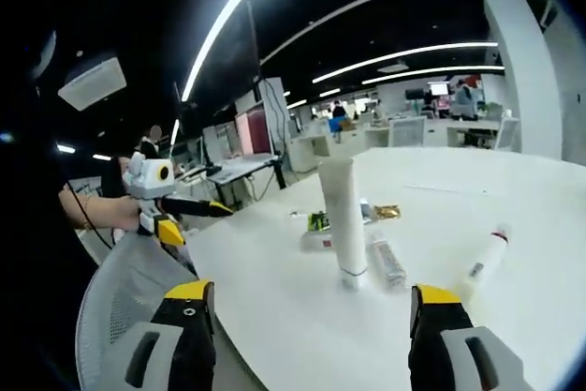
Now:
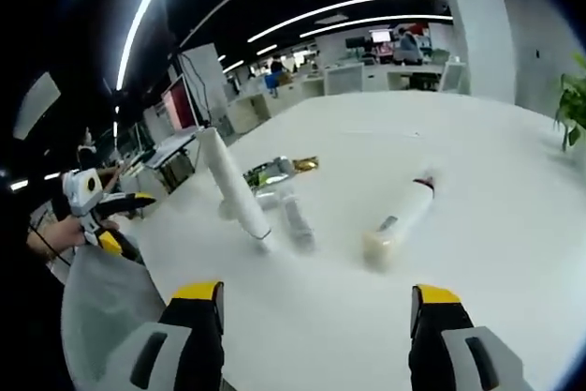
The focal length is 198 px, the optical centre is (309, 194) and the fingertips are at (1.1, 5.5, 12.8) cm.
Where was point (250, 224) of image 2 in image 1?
[351, 260]
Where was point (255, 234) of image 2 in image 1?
[350, 271]
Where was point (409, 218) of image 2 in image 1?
[491, 266]
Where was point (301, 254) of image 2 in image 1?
[391, 295]
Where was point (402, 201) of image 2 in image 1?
[486, 250]
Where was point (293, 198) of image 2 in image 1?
[385, 241]
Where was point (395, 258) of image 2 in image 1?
[475, 303]
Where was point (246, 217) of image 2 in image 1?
[350, 252]
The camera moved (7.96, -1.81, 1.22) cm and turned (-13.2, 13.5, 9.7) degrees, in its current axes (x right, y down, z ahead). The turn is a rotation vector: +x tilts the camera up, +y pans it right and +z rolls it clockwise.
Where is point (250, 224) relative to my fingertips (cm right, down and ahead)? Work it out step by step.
In image 1: (351, 260)
Lens distortion: too large to triangulate
Depth ≈ 24.5 cm
Right of the camera ≈ -7.6 cm
Down from the camera ≈ 3.9 cm
From the fingertips = (right, down, depth) - fingertips = (-7.6, 3.9, 24.5) - (1.1, 5.5, 12.8) = (-8.7, -1.6, 11.7) cm
Between the fingers? no
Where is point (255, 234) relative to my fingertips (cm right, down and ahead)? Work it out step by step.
In image 1: (350, 271)
Lens distortion: too large to triangulate
Depth ≈ 25.5 cm
Right of the camera ≈ -7.3 cm
Down from the camera ≈ 5.4 cm
From the fingertips = (right, down, depth) - fingertips = (-7.3, 5.4, 25.5) - (1.1, 5.5, 12.8) = (-8.4, -0.1, 12.7) cm
Between the fingers? no
